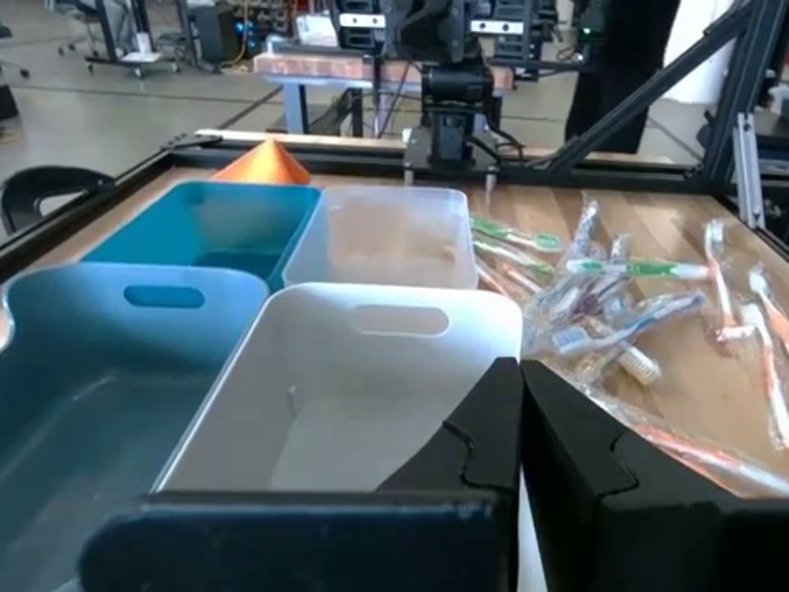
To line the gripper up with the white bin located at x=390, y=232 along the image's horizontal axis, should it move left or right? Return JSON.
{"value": "left"}

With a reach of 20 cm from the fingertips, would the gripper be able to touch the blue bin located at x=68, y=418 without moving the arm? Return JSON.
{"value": false}

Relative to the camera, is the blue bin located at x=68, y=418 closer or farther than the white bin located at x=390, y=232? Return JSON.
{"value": "closer"}

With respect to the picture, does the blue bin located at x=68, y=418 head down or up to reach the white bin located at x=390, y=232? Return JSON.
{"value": "up"}

